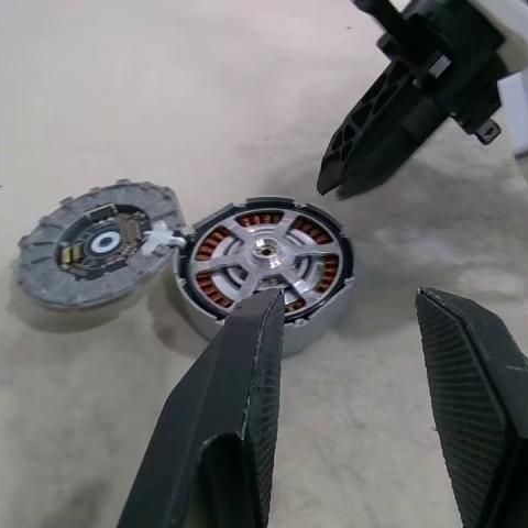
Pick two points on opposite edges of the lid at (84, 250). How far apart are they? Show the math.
Real size ≈ 8.7 cm
Opposite edges: (18, 276), (180, 215)
Size in the image = √((180 − 18)² + (276 − 215)²) = 173 px
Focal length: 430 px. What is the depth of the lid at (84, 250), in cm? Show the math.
Depth = focal length × real size ÷ size in the image = 430 × 8.7 ÷ 173 = 21.6 cm
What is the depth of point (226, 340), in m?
0.077
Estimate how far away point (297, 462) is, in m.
0.178
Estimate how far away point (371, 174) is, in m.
0.236
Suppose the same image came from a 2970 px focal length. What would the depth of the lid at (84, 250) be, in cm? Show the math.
Depth = focal length × real size ÷ size in the image = 2970 × 8.7 ÷ 173 = 149.4 cm
